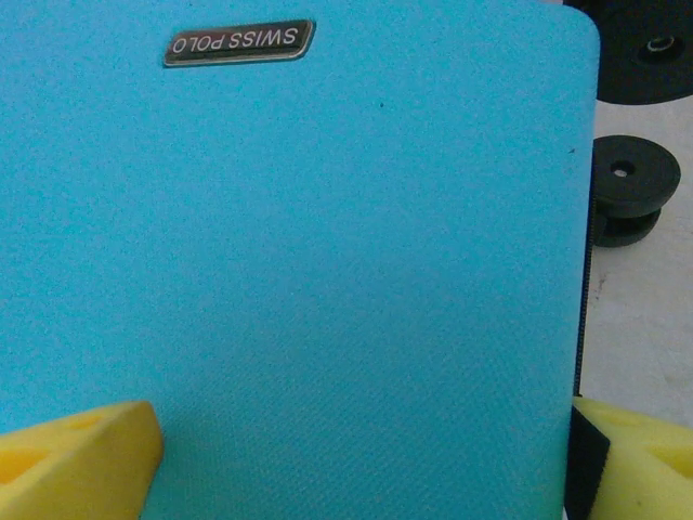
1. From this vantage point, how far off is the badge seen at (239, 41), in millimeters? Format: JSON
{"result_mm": 124}
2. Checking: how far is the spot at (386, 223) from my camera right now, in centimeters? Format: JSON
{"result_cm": 9.7}
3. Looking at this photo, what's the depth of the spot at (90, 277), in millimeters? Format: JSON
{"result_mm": 108}
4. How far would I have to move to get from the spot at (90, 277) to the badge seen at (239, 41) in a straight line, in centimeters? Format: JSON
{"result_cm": 7.8}
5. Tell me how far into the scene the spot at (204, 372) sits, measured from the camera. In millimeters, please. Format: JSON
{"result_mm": 95}
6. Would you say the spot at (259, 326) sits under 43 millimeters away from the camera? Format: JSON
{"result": false}
